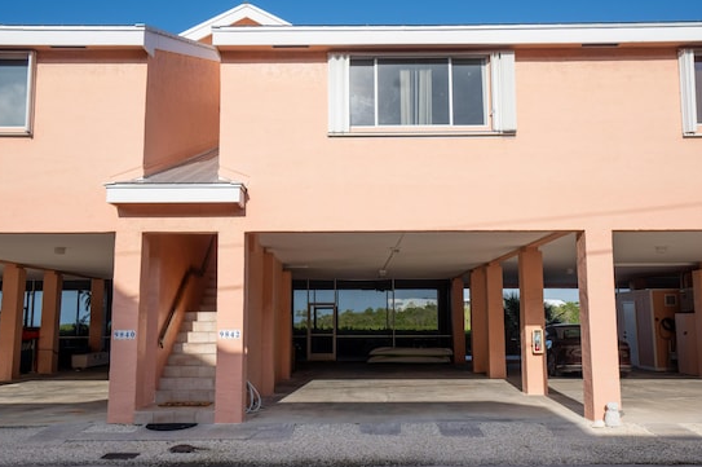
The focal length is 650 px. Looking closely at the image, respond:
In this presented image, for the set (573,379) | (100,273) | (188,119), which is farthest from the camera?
(100,273)

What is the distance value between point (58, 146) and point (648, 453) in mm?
8987

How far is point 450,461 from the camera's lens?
7121 millimetres

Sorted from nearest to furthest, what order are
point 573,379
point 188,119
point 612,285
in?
point 612,285, point 188,119, point 573,379

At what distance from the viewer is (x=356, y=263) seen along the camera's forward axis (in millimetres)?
15897

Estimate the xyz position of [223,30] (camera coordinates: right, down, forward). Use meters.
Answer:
(-1.90, -3.02, 9.65)

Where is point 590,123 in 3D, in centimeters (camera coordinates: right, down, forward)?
(355, -163, 958)

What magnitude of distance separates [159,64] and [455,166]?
5.14 metres

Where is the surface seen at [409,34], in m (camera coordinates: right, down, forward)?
(0.86, -2.94, 9.58)

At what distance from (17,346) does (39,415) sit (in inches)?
284

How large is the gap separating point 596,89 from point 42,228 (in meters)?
8.49

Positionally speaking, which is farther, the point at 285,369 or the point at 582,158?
the point at 285,369

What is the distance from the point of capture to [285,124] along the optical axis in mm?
9718

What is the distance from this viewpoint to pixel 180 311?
40.0 feet

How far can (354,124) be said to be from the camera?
9.75 metres

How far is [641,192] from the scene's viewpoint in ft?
30.7

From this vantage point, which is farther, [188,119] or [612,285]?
[188,119]

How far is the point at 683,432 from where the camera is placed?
27.7 feet

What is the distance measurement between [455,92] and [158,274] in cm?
557

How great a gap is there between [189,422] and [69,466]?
2334mm

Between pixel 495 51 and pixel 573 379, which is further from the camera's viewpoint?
pixel 573 379

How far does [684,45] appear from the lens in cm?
959

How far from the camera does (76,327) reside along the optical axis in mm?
22798
